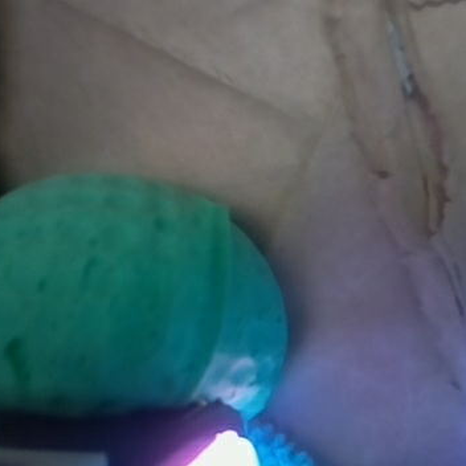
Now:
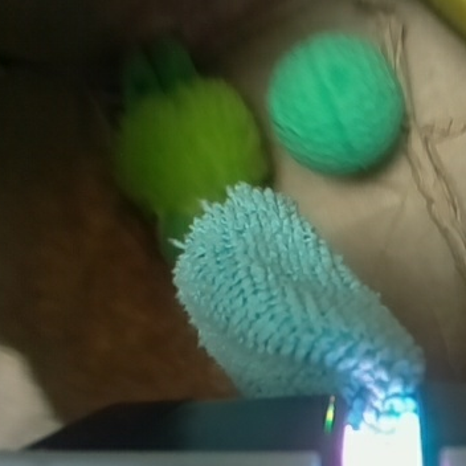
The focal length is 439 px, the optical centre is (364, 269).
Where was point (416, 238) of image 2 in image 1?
[331, 255]
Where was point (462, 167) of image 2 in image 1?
out of view
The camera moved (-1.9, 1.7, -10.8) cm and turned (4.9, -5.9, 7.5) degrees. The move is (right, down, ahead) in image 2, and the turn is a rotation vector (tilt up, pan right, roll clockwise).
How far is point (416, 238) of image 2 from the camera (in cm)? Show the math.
Match in image 1: (331, 255)
Lens distortion: small
Without the rotation = (331, 255) rotated by (-4.9, 5.9, -7.5) degrees = (377, 294)
Parallax in y = 294 − 238 = 56 px
Pixels from centre = 294 − 269 = 25 px
Depth = (focal length × move down − pixels from centre × move ahead) ÷ parallax = (439 × 1.7 − 25 × (-10.8)) ÷ 56 = (746.3 − (-270)) ÷ 56 = 1016.3 ÷ 56 = 18.1 cm
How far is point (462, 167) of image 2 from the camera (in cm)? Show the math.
Match in image 1: out of view, so can't triangulate
Estimated depth ≈ 17.2 cm
